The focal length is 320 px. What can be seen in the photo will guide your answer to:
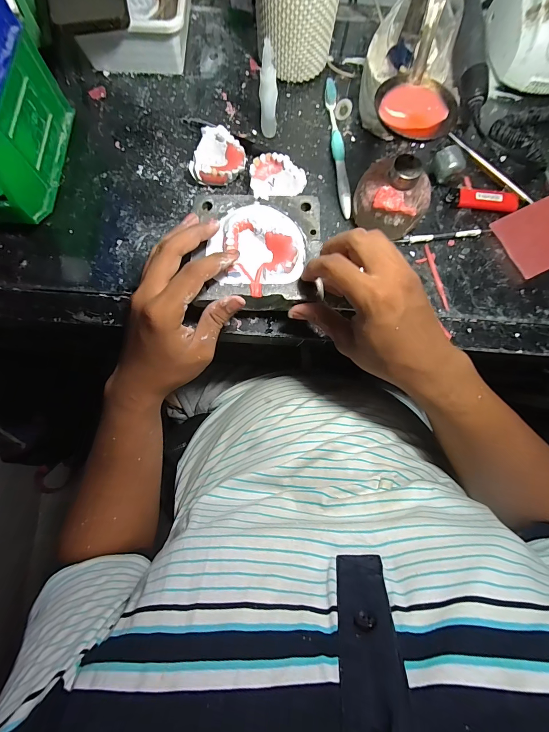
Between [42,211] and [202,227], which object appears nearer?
[202,227]

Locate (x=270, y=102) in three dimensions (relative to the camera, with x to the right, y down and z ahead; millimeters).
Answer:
(-5, -288, 347)

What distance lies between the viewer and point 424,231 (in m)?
0.364

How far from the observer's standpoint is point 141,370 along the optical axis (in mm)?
275

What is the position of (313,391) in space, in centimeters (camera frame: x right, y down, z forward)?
(4.5, 3.0, 36.7)

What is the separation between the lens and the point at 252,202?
32.1 centimetres

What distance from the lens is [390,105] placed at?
0.901 feet

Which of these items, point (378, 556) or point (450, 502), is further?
point (450, 502)

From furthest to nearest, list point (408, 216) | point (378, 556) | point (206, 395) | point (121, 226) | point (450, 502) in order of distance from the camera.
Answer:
point (206, 395)
point (121, 226)
point (408, 216)
point (450, 502)
point (378, 556)

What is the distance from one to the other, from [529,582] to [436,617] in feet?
0.250

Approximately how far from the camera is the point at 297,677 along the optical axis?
0.161 metres

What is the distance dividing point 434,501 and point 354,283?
0.642 ft

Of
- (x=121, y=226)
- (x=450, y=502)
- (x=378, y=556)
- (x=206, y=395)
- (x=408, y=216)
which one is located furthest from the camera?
(x=206, y=395)

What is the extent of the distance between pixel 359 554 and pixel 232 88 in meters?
0.523

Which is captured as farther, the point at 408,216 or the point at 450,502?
the point at 408,216

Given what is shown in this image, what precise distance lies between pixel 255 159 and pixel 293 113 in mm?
103

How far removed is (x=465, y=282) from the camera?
35.2cm

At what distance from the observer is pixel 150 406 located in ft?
0.979

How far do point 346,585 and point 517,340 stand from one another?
30.4 centimetres

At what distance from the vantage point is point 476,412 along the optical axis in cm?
26.6

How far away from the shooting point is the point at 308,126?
0.388 meters

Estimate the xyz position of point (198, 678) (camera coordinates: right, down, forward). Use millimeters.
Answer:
(-41, 168, 170)

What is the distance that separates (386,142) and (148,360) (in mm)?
382
